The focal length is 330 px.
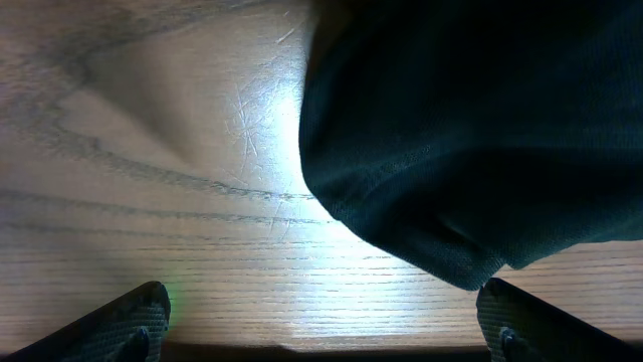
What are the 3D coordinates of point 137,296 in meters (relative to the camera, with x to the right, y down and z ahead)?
(-0.046, 0.028, 0.080)

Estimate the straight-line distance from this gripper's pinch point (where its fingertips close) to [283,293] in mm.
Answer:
77

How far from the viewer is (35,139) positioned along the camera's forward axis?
11.1 cm

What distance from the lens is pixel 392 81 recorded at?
95 mm

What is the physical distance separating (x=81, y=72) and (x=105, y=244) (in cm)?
8.0

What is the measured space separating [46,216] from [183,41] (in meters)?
0.100

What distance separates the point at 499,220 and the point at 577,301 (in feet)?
0.360

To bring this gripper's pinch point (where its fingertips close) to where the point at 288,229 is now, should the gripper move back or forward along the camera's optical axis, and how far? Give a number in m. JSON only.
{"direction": "forward", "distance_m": 0.044}

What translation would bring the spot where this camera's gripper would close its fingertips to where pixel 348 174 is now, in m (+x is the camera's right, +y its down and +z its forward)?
(0.009, -0.036, 0.017)

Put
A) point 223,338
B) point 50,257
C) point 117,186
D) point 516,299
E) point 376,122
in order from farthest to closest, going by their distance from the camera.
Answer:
point 223,338 > point 50,257 > point 117,186 > point 376,122 > point 516,299

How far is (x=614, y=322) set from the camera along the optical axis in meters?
0.187

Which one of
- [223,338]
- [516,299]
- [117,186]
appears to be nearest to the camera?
[516,299]

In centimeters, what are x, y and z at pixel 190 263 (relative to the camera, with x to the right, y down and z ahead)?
(-6.2, 3.8, 15.2)

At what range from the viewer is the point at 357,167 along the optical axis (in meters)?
0.110

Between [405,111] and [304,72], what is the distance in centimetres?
3.2

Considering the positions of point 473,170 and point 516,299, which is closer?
point 516,299

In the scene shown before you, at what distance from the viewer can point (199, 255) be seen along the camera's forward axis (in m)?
0.148

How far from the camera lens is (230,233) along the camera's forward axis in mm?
140

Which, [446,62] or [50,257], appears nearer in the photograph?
[446,62]

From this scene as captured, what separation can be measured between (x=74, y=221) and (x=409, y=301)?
0.160 metres

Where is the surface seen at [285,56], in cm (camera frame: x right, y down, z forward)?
(-1.1, -3.7, 9.6)

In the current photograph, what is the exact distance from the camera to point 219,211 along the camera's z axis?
132 mm

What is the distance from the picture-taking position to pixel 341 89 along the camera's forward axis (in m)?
0.101

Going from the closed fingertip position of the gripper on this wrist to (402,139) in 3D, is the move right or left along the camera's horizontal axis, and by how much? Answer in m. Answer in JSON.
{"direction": "right", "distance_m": 0.025}

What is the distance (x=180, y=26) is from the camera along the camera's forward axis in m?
0.090

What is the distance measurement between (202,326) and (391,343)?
0.113 meters

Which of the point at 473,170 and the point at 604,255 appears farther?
the point at 604,255
